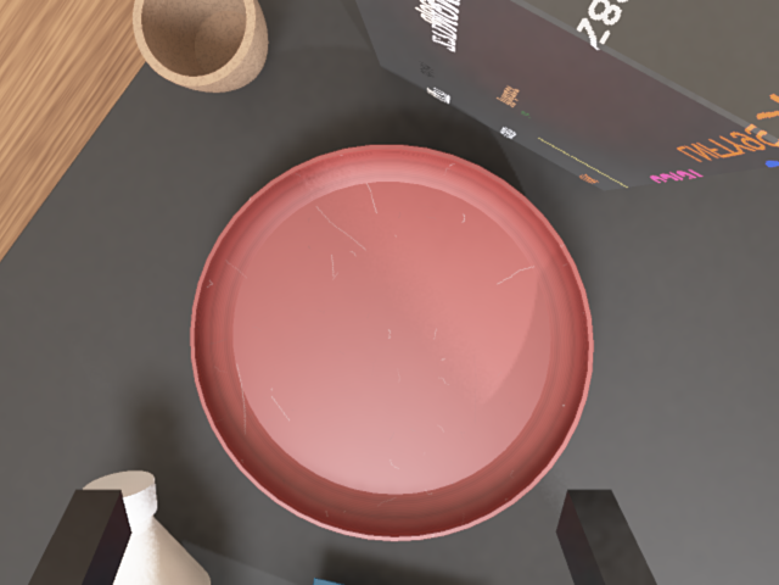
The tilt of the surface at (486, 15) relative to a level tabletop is 90°.
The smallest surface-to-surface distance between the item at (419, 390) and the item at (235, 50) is 39 mm.
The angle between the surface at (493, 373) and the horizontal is 0°.
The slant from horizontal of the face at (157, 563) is 71°.
